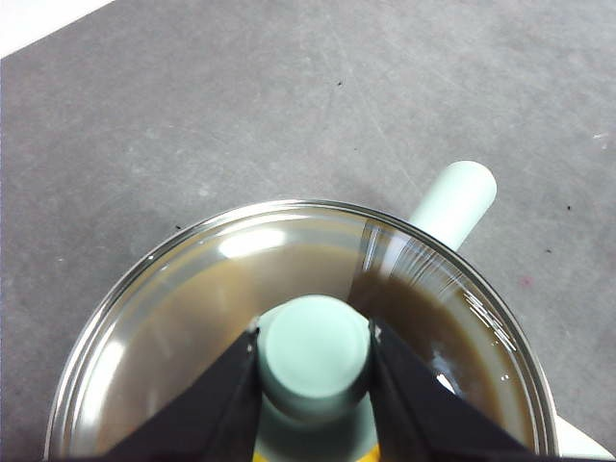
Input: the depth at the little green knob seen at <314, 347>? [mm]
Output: 107 mm
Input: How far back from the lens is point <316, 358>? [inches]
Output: 4.1 in
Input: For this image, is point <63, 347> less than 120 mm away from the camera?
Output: no
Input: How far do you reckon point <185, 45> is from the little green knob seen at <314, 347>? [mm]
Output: 449 mm
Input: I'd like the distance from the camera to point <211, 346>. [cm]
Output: 18.5 cm
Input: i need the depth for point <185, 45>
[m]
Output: 0.468 m
